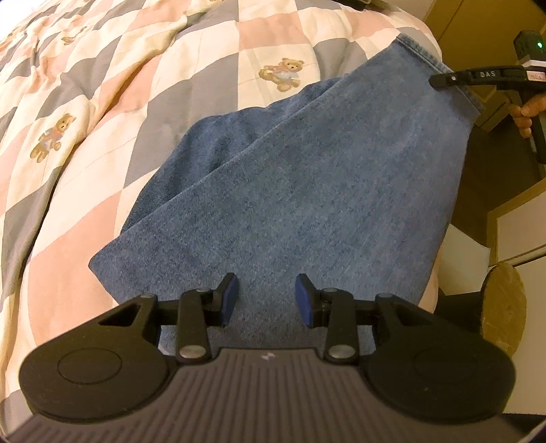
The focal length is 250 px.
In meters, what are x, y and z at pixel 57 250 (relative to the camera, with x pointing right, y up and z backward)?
(-0.208, -0.032, -0.187)

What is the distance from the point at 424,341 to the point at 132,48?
482 millimetres

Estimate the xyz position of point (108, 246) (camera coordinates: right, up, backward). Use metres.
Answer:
(-0.129, -0.023, -0.176)

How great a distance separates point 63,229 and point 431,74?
49.5 centimetres

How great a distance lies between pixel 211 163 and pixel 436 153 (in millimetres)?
246

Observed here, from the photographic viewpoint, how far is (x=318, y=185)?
21.5 centimetres

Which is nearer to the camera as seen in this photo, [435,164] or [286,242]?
[286,242]

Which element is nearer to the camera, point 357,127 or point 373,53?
point 357,127

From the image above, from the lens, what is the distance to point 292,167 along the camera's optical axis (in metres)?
0.217

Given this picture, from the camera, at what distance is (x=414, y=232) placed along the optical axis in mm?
209

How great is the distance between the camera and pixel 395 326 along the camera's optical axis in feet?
0.215

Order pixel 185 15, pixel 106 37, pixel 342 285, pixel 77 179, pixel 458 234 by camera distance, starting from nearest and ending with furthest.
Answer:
pixel 342 285, pixel 77 179, pixel 106 37, pixel 185 15, pixel 458 234

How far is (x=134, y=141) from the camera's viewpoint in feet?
0.789

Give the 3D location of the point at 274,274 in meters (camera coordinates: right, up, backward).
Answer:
(0.004, -0.042, -0.188)

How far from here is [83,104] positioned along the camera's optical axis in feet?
0.852

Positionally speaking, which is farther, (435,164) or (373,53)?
(373,53)

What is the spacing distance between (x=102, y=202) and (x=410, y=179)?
0.989ft

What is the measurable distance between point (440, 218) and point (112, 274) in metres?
0.305

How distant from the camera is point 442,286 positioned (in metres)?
0.800

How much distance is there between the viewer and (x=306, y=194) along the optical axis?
0.211 m

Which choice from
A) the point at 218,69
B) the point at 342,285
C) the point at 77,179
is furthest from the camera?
the point at 218,69

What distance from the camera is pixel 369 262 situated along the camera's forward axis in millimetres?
195

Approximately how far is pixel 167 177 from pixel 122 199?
2.10 inches
